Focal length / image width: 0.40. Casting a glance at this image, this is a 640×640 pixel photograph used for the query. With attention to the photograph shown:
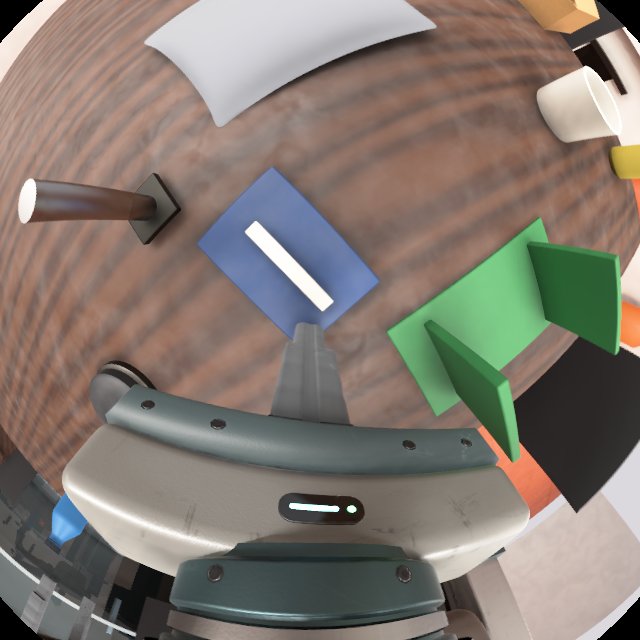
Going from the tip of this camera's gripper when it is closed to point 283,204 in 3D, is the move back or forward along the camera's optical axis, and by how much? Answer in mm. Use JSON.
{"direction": "back", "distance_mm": 25}

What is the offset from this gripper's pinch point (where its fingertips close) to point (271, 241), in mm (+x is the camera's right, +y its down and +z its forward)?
(-25, -71, -30)

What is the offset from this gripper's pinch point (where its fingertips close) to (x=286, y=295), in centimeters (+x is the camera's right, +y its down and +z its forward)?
(-1.7, -3.4, -0.3)

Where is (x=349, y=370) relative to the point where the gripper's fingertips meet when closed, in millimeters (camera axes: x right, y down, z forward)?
(40, 37, 46)

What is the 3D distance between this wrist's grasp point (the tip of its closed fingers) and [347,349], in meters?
0.055

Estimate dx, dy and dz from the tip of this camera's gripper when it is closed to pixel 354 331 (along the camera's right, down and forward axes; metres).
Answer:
(0.043, -0.003, 0.033)

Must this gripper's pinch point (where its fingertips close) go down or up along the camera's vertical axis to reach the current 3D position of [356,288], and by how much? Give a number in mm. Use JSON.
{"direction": "up", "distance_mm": 40}

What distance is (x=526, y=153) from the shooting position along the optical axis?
183 mm

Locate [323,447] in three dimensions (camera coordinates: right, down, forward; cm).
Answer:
(0.1, 3.6, 6.6)

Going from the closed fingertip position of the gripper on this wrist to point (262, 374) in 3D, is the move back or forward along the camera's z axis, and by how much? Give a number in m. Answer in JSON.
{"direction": "forward", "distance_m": 0.044}

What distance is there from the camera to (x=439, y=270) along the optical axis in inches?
8.86

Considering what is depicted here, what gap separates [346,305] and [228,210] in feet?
0.407

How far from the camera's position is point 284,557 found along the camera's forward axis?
0.030 meters

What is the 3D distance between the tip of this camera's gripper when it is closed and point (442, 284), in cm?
14.1

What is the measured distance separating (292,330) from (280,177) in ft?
0.413

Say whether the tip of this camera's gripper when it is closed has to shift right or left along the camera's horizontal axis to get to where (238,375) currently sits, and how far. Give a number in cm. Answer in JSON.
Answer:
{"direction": "left", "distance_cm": 7.4}

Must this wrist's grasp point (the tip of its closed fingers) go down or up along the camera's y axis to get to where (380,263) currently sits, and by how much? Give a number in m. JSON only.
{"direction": "up", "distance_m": 0.065}

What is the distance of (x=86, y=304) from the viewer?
0.218 m

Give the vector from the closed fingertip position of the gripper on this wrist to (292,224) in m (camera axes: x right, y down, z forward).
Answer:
(-0.011, -0.088, -0.020)

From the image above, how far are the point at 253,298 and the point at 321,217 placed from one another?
85 mm
